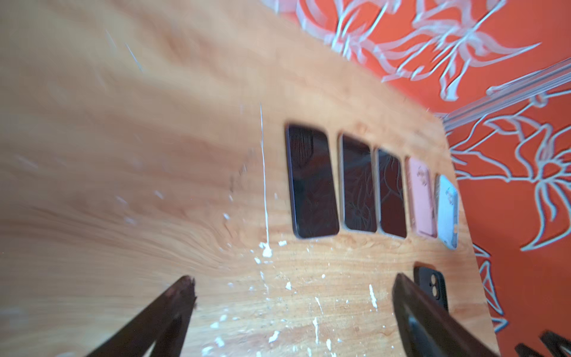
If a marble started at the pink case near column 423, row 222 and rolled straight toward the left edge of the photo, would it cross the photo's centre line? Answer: yes
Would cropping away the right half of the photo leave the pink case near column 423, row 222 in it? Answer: no
